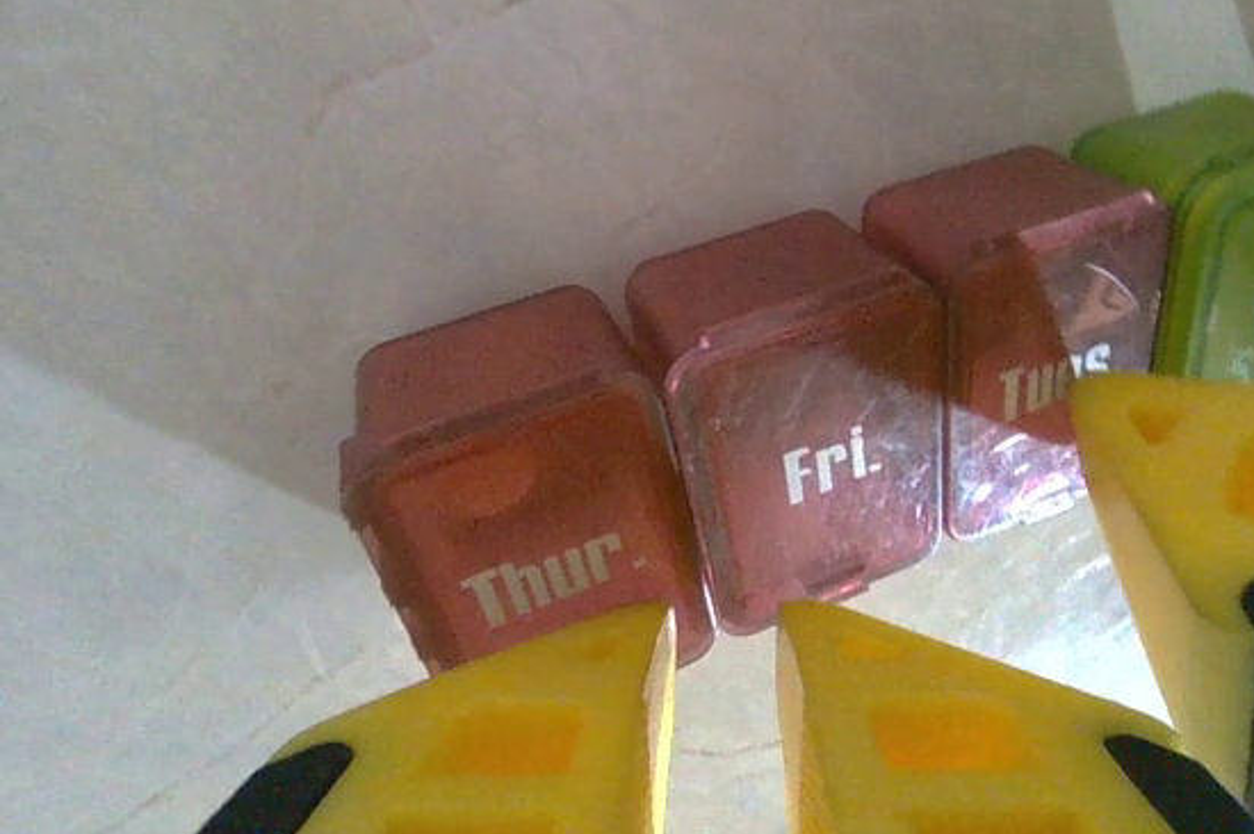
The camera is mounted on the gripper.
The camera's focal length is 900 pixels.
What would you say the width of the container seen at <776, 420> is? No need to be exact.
3 cm
